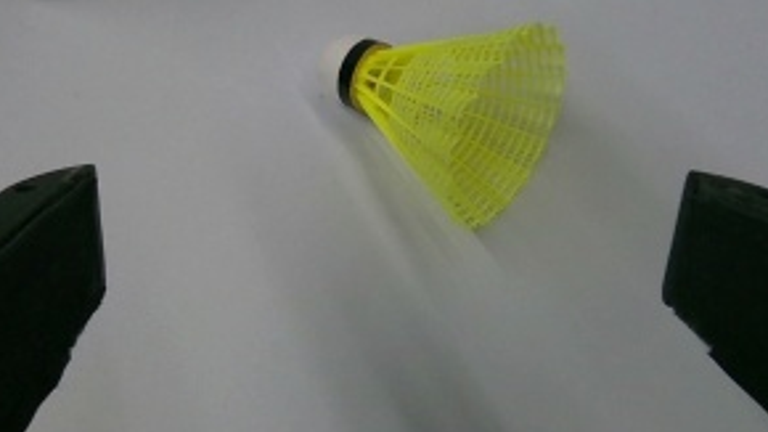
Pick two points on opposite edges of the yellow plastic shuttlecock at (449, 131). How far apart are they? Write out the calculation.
Physical size ≈ 5.7 cm
Opposite edges: (442, 40), (457, 217)
Apparent size = √((457 − 442)² + (217 − 40)²) = 178 px
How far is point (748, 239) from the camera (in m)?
0.068
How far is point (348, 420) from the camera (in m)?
0.167
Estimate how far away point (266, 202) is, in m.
0.205
